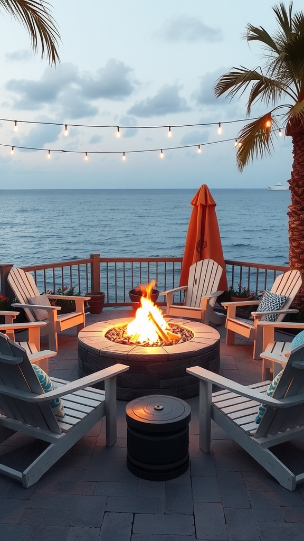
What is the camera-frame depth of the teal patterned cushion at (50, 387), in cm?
240.6
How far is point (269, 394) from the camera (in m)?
2.41
